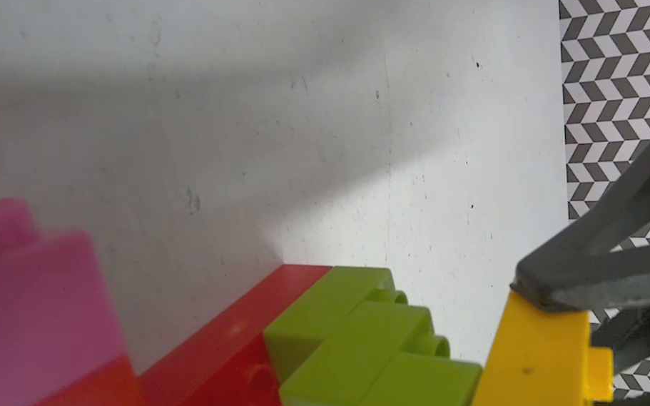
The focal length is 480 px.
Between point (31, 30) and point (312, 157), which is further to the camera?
point (312, 157)

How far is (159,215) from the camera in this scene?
0.124 metres

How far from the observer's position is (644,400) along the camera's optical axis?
104 mm

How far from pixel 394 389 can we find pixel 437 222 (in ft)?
0.548

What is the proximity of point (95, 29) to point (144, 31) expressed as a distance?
0.036ft

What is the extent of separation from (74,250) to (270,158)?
0.078m

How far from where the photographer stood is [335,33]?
0.178 metres

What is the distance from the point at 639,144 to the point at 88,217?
24.33 inches

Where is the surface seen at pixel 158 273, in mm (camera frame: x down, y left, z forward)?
(16, 35, 124)

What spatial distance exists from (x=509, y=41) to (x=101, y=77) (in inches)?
12.70

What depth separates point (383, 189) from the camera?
204 millimetres

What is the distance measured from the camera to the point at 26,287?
0.075 meters

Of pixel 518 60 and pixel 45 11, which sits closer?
pixel 45 11

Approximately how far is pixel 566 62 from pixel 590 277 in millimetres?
578

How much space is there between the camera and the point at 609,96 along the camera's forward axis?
545 millimetres

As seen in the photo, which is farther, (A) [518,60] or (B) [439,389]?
(A) [518,60]

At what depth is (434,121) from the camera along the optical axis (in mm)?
246

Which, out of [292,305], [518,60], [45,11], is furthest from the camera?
[518,60]

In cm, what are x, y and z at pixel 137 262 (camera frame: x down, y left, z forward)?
(1.3, 3.8, 12.0)

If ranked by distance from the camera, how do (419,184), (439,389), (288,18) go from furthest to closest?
(419,184) > (288,18) > (439,389)

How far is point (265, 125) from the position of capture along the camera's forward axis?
0.491 ft

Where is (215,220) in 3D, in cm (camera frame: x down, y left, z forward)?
(0.5, 2.6, 13.6)

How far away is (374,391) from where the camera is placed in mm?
89
